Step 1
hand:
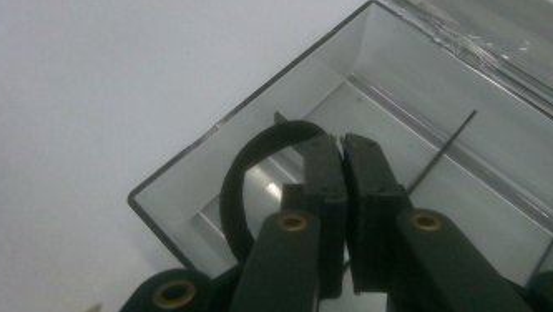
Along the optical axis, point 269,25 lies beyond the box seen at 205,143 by 8 centimetres.
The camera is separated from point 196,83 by 19 centimetres.
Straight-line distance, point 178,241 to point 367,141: 9 centimetres.
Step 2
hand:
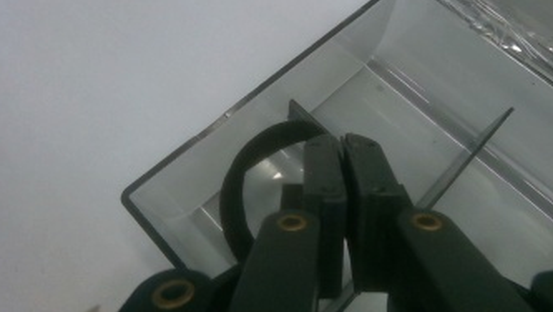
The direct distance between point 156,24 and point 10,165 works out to 9 centimetres.
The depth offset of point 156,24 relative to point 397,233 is 11 centimetres.
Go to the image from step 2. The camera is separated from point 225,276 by 7 centimetres.
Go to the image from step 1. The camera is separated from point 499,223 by 15 centimetres.
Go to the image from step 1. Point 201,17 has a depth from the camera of 21 centimetres.
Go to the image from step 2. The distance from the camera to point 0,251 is 14 centimetres.
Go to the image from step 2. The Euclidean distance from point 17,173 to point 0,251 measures 3 centimetres.
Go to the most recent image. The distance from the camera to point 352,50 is 14 centimetres.
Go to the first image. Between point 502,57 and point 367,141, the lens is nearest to point 367,141.
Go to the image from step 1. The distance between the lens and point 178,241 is 15 centimetres.
